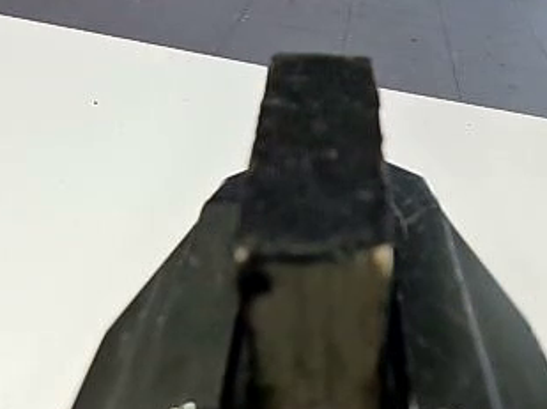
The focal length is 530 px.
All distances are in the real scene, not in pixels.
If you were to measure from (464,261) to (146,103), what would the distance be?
37.8 centimetres

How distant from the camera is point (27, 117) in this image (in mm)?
392

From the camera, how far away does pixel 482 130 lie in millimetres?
428

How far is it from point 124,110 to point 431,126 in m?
0.239

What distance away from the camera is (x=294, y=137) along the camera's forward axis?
66 mm

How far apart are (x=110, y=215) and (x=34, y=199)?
0.046 m

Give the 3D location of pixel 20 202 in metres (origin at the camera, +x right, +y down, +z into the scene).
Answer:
(-0.144, -0.003, 0.330)

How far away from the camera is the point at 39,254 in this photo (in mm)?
304

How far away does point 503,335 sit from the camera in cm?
6.0

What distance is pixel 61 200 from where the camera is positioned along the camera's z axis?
0.334m

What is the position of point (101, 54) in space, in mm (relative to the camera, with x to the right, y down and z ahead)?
(-145, -129, 468)

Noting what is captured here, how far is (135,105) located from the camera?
1.356ft

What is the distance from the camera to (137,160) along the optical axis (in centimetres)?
36.7

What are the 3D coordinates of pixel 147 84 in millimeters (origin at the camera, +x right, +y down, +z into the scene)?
(-100, -97, 437)

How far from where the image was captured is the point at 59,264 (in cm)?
30.0
